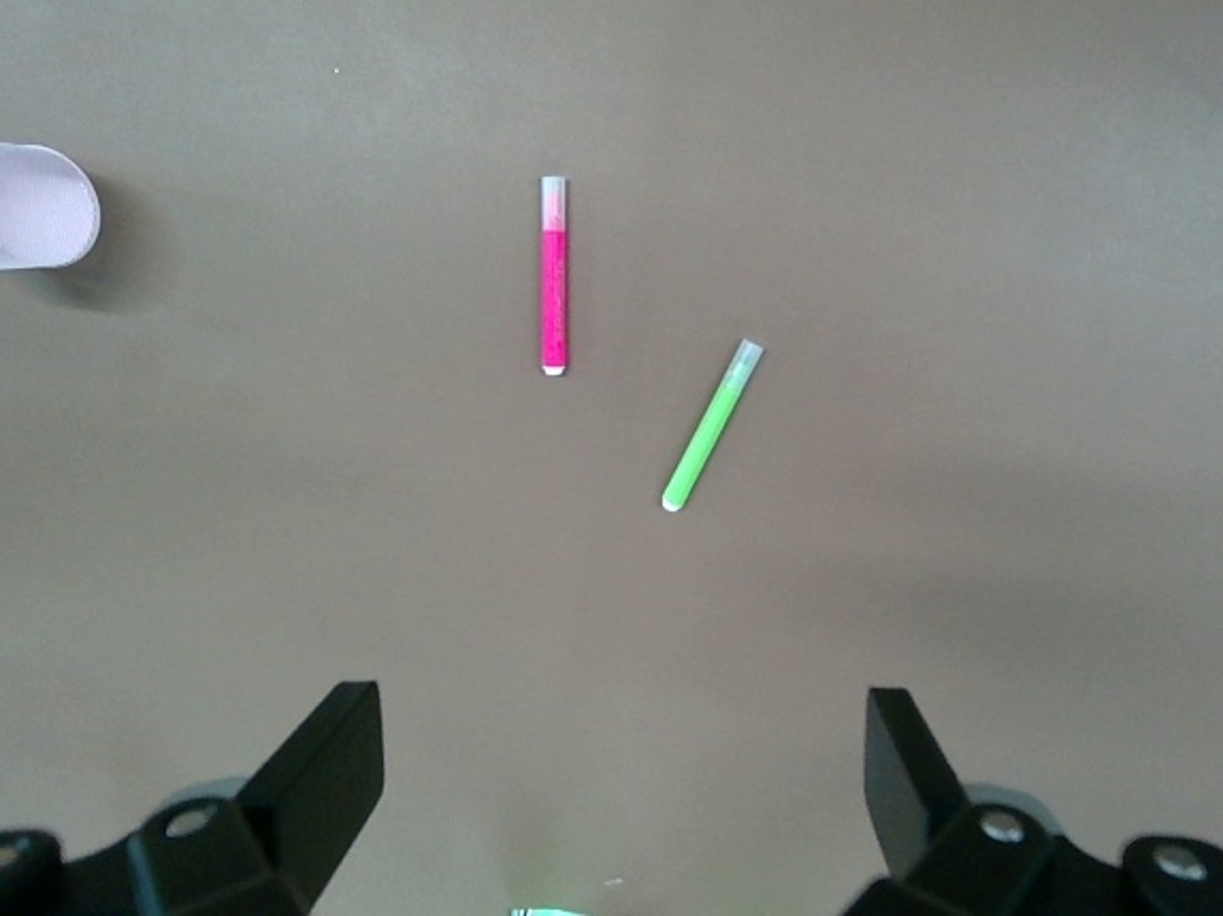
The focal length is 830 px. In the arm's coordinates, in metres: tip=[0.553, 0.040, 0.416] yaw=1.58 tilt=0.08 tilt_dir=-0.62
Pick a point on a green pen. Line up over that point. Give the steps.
Green pen: pixel (746, 361)
Where the gripper would land: (692, 387)
Error right in the image ≈ 0.037 m
Error up in the image ≈ 0.020 m
Image right, in the arm's axes = (cos(yaw), sin(yaw)) = (cos(1.58), sin(1.58)) = (-0.009, 1.000)
Image up, in the arm's axes = (-sin(yaw), cos(yaw)) = (-1.000, -0.009)
Move = error right · image right + error up · image up = 0.037 · (-0.009, 1.000) + 0.020 · (-1.000, -0.009) = (-0.020, 0.037) m
New position = tip + move = (0.553, 0.040) + (-0.020, 0.037) = (0.533, 0.077) m
Length of the move = √((-0.020)² + 0.037²) = 0.042 m
Lined up already (within 0.02 m)? 0.042 ≥ 0.02, so no
